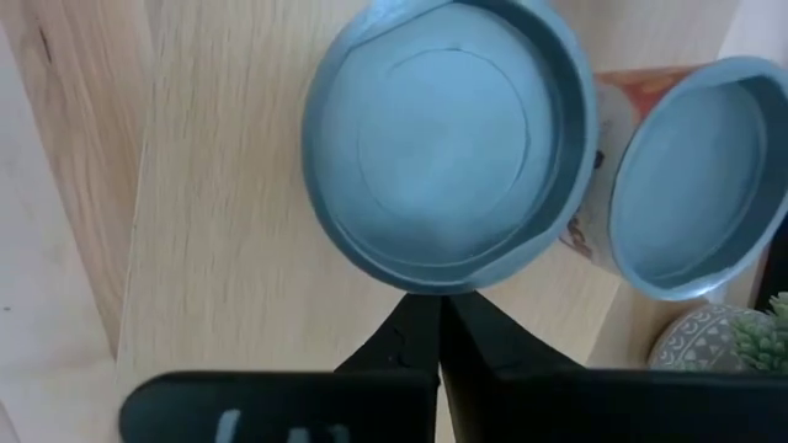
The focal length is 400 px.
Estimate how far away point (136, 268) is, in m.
0.123
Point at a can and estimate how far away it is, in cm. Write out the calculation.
Position in the image: (680, 215)
Endpoints: (674, 67), (674, 299)
Size in pixels = 299 - 67 = 232 px
Real size ~ 6.6 cm
Distance from the camera = focal length * real size / size in pixels = 400 * 6.6 / 232 = 11.4 cm
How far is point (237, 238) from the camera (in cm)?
12.9
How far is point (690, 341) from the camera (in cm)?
22.8
